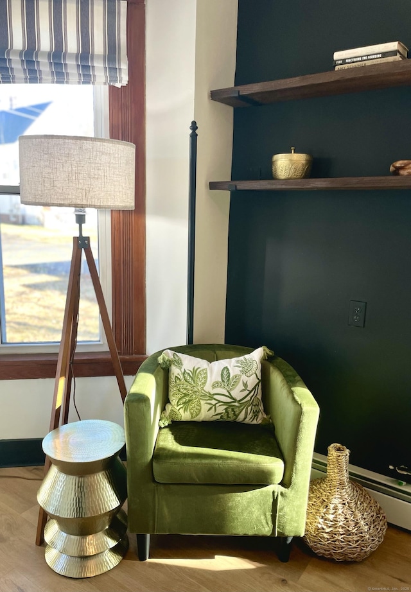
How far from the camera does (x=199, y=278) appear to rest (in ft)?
8.03

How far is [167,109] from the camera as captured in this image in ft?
7.72

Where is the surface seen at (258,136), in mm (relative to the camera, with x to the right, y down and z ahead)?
(262, -788, 2410)

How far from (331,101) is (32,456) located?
2.27 metres

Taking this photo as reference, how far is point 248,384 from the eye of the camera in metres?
2.08

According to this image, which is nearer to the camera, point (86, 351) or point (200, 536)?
point (200, 536)

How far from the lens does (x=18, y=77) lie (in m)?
2.25

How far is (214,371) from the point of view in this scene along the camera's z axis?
2092 mm

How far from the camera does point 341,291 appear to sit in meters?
2.24

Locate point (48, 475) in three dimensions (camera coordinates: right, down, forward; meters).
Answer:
(-0.62, 0.71, 1.92)

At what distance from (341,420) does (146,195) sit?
4.80 feet

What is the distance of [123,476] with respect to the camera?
6.54 feet

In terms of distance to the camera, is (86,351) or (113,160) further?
(86,351)

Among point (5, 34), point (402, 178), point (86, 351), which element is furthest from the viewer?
point (86, 351)

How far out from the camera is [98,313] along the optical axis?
103 inches

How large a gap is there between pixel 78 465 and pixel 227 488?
22.1 inches

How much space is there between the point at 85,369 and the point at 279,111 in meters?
1.60

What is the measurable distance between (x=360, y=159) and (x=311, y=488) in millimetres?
1410

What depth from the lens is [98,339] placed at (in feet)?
8.66

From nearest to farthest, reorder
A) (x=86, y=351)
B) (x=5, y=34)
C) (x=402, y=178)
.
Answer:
(x=402, y=178) → (x=5, y=34) → (x=86, y=351)

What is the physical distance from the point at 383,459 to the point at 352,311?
69cm

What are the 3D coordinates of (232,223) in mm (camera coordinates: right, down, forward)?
(140, -379, 2562)

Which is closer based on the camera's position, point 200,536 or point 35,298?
point 200,536
